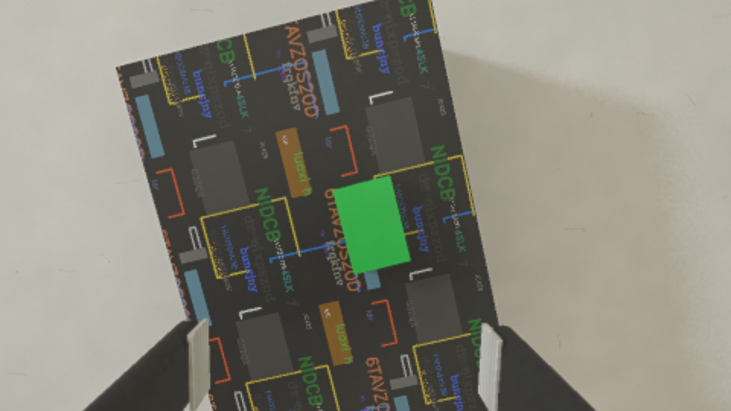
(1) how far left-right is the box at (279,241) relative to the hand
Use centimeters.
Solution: 2.6 centimeters left.
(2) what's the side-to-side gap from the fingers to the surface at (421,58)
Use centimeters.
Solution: 2.9 centimeters right.
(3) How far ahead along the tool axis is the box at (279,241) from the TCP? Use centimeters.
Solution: 4.7 centimeters.
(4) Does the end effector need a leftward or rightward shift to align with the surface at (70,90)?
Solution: Left.
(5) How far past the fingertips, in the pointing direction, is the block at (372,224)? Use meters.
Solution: 0.033 meters.
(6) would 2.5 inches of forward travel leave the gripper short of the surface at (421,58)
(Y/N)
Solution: N.
